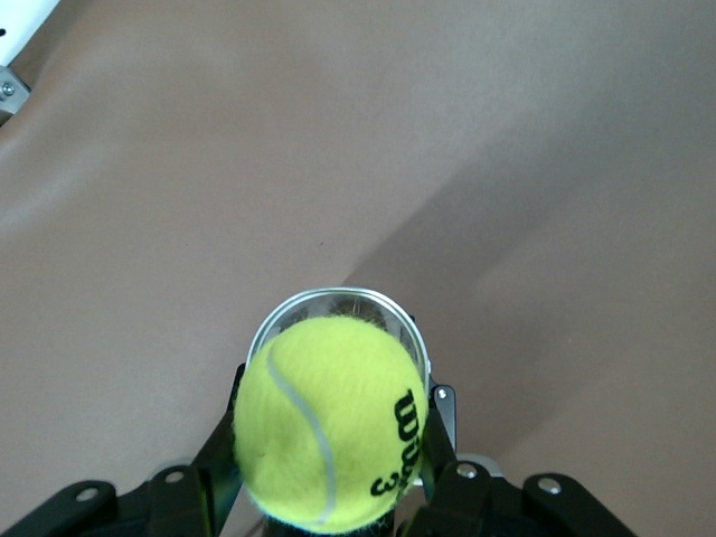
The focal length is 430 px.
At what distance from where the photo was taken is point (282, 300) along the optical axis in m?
0.381

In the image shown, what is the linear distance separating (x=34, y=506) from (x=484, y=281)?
0.459 metres

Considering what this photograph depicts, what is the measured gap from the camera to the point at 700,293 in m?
0.368

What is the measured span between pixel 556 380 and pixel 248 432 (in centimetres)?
32.9

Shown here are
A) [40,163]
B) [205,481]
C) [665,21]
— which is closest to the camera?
[205,481]

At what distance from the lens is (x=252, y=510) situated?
1.293ft

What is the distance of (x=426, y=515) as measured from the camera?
0.293 ft

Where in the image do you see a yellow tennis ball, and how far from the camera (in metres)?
[331, 421], 0.116 metres

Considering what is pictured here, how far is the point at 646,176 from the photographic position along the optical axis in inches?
14.26

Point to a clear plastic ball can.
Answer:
[336,303]

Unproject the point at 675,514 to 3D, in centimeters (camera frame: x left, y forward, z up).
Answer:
(-28.0, 38.3, -21.8)

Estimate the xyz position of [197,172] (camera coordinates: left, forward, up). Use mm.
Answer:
(141, 374, 84)

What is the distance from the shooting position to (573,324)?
0.374 m

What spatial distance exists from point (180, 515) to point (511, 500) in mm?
78

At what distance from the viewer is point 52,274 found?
0.383 metres

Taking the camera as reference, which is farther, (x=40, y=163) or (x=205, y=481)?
(x=40, y=163)

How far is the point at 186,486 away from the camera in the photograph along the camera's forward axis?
4.24 inches

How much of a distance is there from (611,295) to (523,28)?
23.8 centimetres

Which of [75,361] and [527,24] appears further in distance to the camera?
[75,361]
